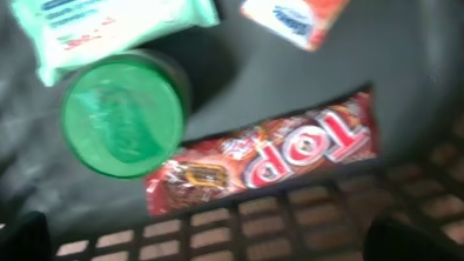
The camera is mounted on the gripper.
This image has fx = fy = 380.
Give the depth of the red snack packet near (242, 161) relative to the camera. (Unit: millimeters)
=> 275 mm.
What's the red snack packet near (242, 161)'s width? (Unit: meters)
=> 0.043 m.
